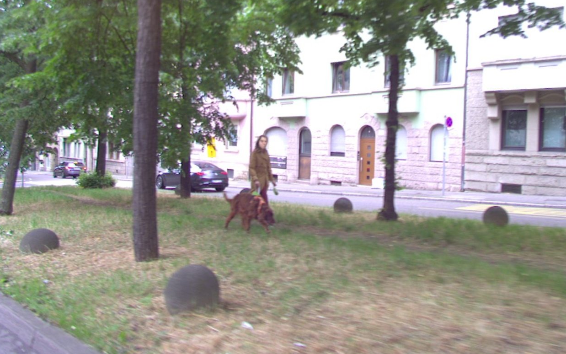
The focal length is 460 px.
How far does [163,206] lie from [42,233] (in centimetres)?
444

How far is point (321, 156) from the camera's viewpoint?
79.0 ft

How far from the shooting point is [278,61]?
1178cm

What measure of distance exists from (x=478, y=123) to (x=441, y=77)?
2913mm

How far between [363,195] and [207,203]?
826 cm

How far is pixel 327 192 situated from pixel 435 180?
4.80m

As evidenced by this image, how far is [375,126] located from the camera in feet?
69.7

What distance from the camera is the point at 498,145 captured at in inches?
667

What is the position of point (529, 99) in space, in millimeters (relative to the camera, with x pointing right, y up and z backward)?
(8883, 2714, -15688)

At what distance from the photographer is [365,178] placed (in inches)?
873

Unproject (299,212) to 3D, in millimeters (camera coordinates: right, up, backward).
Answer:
(387, -773, -10258)

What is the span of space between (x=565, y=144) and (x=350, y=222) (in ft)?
36.9

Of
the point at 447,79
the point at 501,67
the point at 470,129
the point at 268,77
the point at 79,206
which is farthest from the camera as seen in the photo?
the point at 447,79

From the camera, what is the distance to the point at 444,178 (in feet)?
61.2

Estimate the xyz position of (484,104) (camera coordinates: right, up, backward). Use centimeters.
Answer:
(795, 274, -1724)

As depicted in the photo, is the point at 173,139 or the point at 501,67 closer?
the point at 173,139

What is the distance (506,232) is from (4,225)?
31.9 ft

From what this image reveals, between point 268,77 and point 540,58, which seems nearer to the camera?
point 268,77

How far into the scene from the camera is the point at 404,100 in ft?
64.0

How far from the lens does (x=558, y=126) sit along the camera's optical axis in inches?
630

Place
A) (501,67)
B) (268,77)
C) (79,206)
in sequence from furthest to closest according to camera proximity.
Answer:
1. (501,67)
2. (79,206)
3. (268,77)

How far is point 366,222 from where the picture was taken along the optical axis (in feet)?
29.7

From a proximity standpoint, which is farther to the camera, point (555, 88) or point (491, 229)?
point (555, 88)
